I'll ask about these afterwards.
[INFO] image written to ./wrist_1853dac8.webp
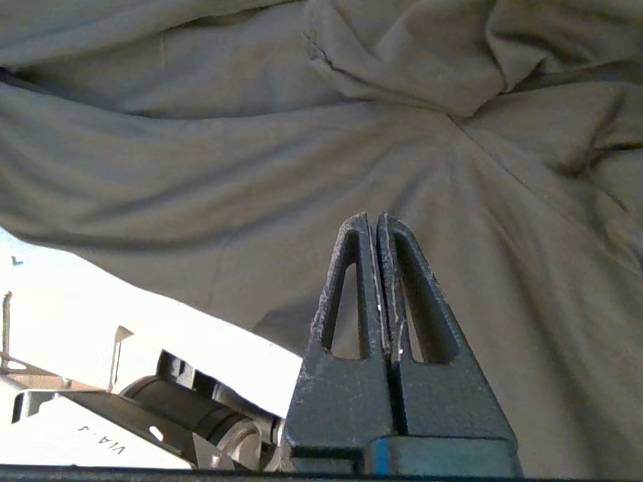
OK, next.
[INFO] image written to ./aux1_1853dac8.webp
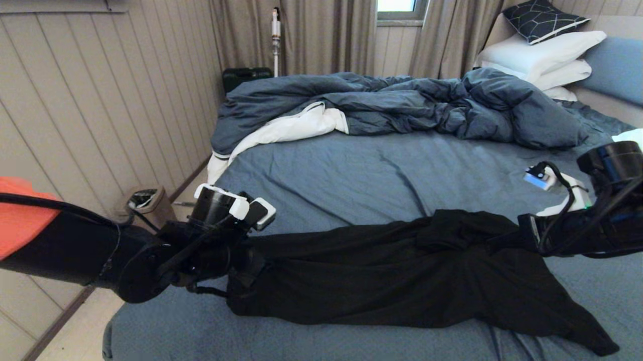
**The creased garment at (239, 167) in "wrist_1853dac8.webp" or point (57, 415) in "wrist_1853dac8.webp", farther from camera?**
Point (57, 415) in "wrist_1853dac8.webp".

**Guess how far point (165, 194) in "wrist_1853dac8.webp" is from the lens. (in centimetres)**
Roughly 28.1 centimetres.

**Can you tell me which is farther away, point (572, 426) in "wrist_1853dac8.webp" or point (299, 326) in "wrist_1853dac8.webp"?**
Point (299, 326) in "wrist_1853dac8.webp".

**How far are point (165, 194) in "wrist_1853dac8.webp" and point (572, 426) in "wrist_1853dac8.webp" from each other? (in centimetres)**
Roughly 25.5 centimetres.

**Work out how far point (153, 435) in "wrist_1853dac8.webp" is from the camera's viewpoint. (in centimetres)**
Roughly 47.0 centimetres.

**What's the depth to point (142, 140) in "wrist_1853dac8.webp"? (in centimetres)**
Roughly 28.6 centimetres.

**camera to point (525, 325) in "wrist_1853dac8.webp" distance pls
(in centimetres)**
Roughly 18.5 centimetres.

